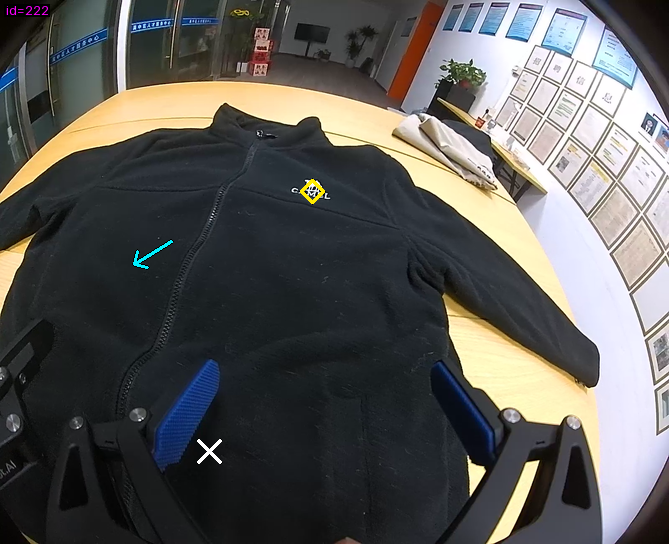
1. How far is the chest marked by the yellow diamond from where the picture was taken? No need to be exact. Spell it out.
thirty-two centimetres
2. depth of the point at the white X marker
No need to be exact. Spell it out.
thirteen centimetres
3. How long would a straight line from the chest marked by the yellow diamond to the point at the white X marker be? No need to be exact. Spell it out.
thirty centimetres
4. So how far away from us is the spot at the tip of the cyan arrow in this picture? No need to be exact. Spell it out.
twenty centimetres
